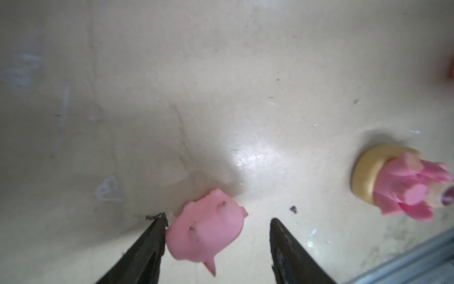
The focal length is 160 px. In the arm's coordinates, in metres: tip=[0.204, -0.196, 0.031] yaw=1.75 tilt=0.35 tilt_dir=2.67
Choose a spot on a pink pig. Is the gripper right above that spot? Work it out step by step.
Pink pig: at (207, 227)
Where the gripper would land: (216, 228)
Error right in the image ≈ -0.007 m
Error up in the image ≈ 0.007 m
Image right, in the arm's axes = (cos(yaw), sin(yaw)) = (cos(1.75), sin(1.75)) = (-0.178, 0.984)
Image up, in the arm's axes = (-sin(yaw), cos(yaw)) = (-0.984, -0.178)
Move = error right · image right + error up · image up = -0.007 · (-0.178, 0.984) + 0.007 · (-0.984, -0.178) = (-0.006, -0.008) m
Target = tip + move = (0.204, -0.196) + (-0.006, -0.008) = (0.198, -0.204) m
Length of the move = √((-0.006)² + (-0.008)²) = 0.010 m
Lined up (within 0.02 m)? 0.010 < 0.02, so yes
